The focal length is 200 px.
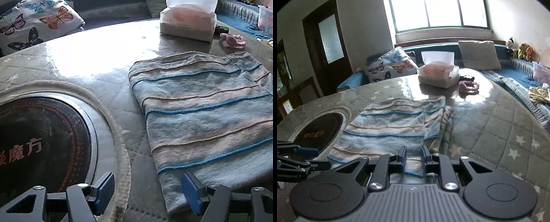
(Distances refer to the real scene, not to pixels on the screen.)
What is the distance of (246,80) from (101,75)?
22.1 centimetres

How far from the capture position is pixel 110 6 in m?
1.651

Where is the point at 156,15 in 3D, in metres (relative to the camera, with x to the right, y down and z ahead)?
(0.170, -0.884, 1.731)

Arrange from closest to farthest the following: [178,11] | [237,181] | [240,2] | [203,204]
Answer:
[203,204]
[237,181]
[178,11]
[240,2]

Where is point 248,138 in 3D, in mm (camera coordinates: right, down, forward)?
(112, 26, 180)

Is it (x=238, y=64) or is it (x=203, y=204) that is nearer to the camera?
(x=203, y=204)

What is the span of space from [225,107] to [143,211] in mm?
147

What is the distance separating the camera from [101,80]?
1.007ft

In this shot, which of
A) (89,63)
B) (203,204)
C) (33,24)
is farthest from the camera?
(33,24)

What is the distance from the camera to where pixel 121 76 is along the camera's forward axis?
0.311m

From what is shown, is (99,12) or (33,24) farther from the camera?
(99,12)

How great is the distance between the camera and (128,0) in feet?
5.509

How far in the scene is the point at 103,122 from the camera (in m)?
0.241

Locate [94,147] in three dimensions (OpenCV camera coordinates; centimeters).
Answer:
(-4.5, 3.9, 21.2)

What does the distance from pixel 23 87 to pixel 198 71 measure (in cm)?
28.1

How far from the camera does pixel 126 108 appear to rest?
0.253 metres

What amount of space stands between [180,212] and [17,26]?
4.859 ft

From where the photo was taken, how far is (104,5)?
1.624m

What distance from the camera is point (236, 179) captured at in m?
0.148

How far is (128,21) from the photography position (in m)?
1.642

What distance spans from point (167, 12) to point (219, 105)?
30.3cm

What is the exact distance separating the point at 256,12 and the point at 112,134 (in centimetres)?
201.5

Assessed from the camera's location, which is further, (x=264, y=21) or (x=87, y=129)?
(x=264, y=21)
